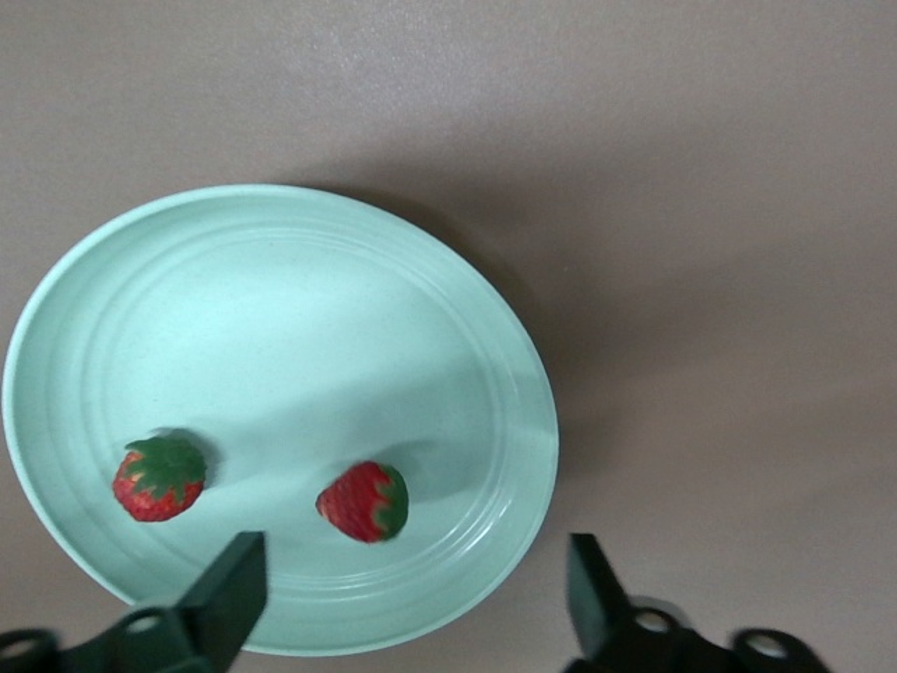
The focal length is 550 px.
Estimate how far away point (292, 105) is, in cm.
17.8
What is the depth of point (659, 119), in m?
0.184
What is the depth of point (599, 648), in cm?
10.0
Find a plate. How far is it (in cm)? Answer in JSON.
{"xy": [281, 323], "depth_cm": 20.1}
